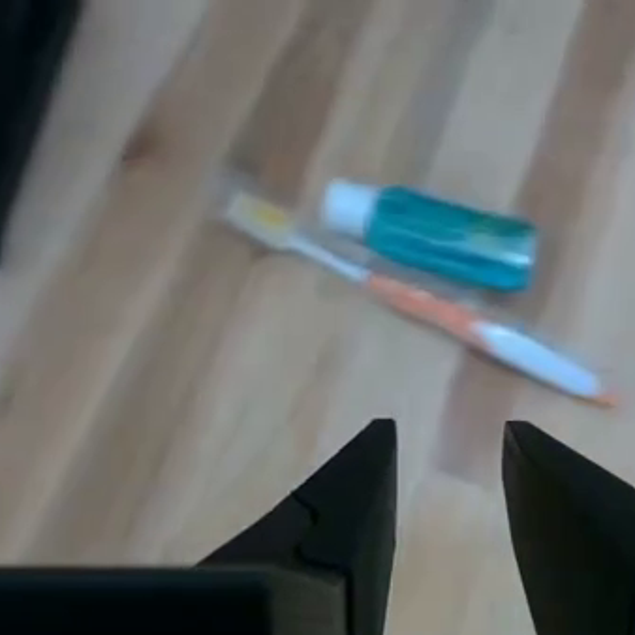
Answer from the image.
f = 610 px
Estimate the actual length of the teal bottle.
My estimate is 9.2 cm.
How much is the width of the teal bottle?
About 3.1 cm across.
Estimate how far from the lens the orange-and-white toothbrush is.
Maybe 27.0 cm.
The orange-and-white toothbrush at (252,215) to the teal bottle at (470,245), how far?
roughly 9.7 cm
